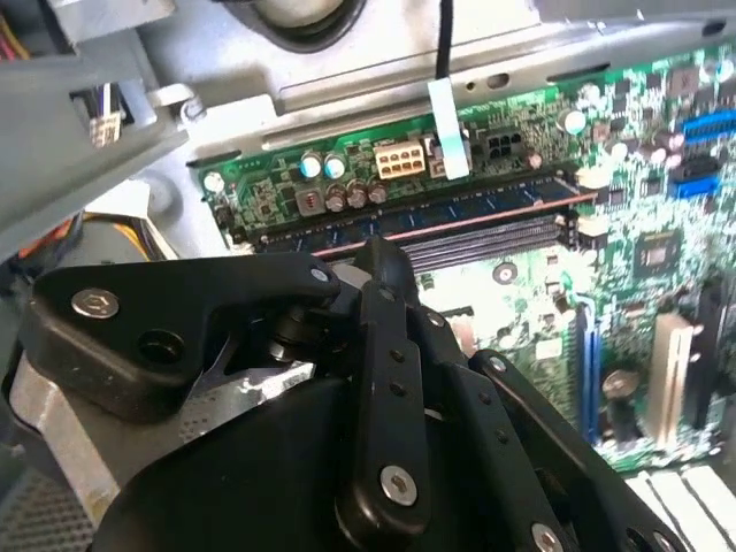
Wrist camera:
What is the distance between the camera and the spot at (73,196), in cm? approximately 11.1 cm
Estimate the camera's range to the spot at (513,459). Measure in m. approximately 0.077 m
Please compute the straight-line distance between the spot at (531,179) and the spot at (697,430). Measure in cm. approximately 20.5 cm
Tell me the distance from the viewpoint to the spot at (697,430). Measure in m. approximately 0.271 m
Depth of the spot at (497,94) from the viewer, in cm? approximately 18.7 cm
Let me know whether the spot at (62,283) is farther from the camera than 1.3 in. yep
